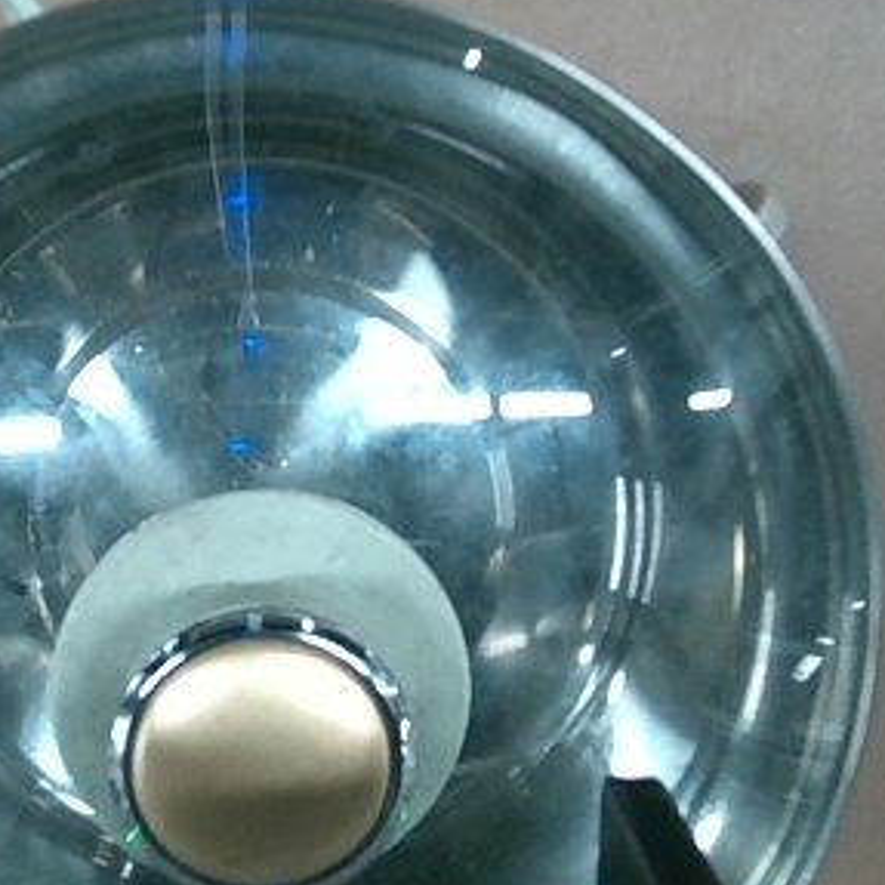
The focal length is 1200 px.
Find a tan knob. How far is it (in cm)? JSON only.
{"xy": [263, 744], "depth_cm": 17.0}
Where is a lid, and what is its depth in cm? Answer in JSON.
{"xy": [470, 405], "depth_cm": 24.2}
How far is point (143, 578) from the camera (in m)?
0.188
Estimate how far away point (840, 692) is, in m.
0.224
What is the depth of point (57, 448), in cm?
24.1
